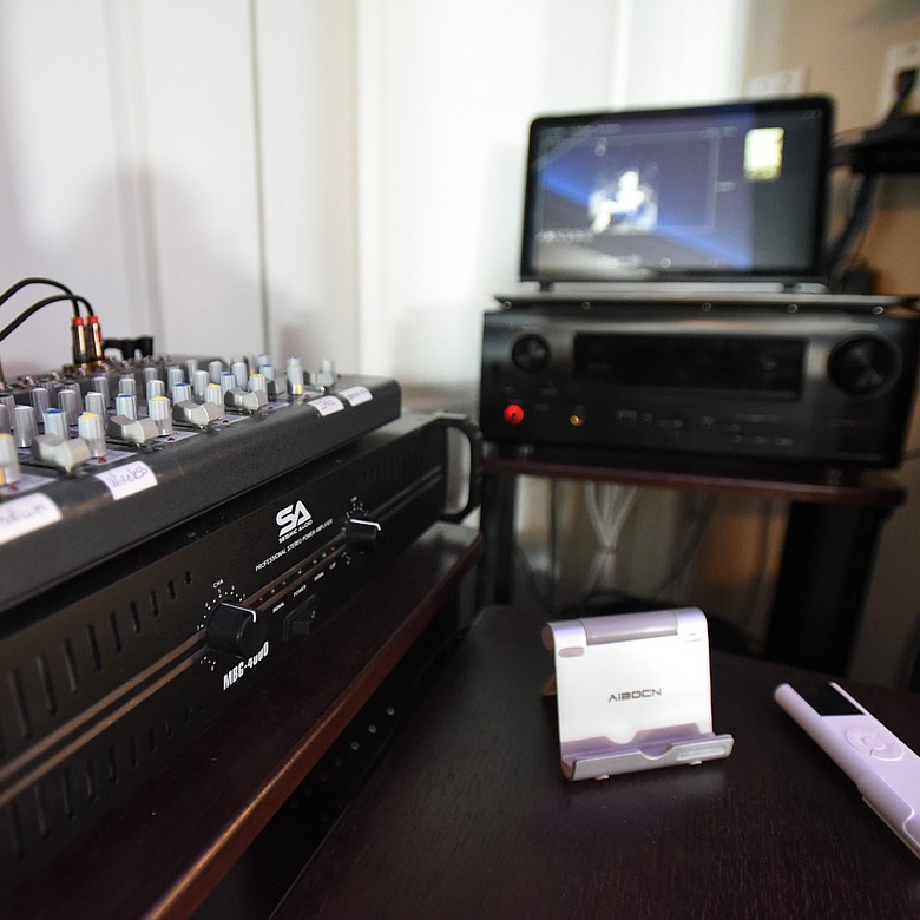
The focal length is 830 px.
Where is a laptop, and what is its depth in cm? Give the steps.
Location: (681, 196)
Opposite edges: (526, 207), (825, 185)
Span in pixels = √((825 - 526)² + (207 - 185)²) = 300 px
True span ≈ 27.1 cm
Depth = focal length × true span / span in pixels = 830 × 27.1 / 300 = 75.0 cm
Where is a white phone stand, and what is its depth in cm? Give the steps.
Location: (633, 692)
Opposite edges: (585, 618), (679, 763)
Span in pixels = √((679 - 585)² + (763 - 618)²) = 173 px
True span ≈ 9.4 cm
Depth = focal length × true span / span in pixels = 830 × 9.4 / 173 = 45.1 cm
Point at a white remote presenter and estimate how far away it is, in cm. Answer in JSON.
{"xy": [898, 782], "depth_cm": 41.3}
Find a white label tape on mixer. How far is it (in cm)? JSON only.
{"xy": [17, 518], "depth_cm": 30.1}
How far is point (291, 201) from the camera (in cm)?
90.8
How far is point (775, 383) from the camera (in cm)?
66.8
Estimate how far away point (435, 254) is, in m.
0.929
